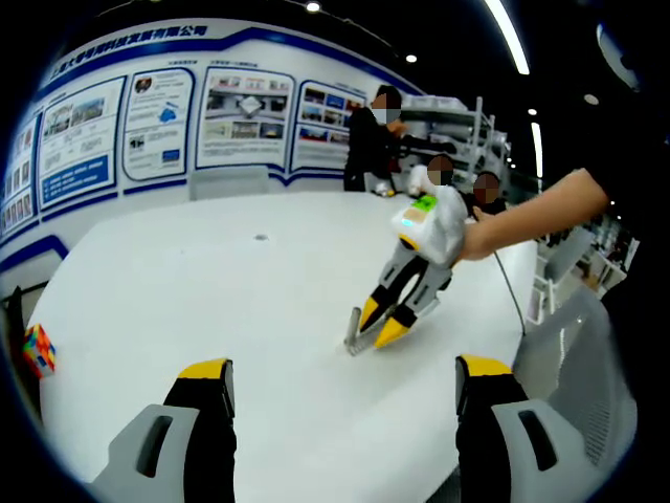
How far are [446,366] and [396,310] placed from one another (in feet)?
0.37

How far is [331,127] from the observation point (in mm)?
2286

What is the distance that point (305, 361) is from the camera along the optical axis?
9.59 inches

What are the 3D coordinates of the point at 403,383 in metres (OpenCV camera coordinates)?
(0.074, 0.148, 0.225)

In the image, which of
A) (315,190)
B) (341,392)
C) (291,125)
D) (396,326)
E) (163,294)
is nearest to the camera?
(341,392)

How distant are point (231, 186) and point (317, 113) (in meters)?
1.70

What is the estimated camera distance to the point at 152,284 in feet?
0.99

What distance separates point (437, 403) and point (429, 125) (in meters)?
4.05

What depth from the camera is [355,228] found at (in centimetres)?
71.1

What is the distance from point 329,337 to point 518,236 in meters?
0.29

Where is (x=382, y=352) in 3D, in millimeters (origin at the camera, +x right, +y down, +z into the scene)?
(55, 125, 269)

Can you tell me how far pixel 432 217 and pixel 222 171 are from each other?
1056mm

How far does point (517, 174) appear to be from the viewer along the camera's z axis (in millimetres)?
3447

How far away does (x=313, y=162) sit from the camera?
238.1 cm

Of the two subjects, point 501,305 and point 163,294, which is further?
point 501,305

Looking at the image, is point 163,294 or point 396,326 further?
point 163,294

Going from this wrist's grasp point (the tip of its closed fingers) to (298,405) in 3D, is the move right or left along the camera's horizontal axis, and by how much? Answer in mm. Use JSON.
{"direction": "left", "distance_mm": 46}

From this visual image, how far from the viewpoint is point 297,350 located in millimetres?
256

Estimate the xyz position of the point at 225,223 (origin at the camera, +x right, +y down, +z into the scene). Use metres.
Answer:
(-0.359, -0.104, 0.625)

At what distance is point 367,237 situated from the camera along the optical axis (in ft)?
2.17

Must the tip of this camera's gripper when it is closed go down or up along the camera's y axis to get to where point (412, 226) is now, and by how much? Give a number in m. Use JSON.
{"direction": "up", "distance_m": 0.088}

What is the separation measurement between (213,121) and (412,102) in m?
2.36

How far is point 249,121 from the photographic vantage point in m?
1.72

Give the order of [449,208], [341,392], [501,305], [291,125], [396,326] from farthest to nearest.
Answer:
[291,125], [501,305], [396,326], [341,392], [449,208]

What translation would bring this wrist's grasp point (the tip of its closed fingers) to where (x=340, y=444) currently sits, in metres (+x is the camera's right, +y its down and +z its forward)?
(-0.003, 0.116, 0.036)

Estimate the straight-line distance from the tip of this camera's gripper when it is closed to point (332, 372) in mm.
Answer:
140
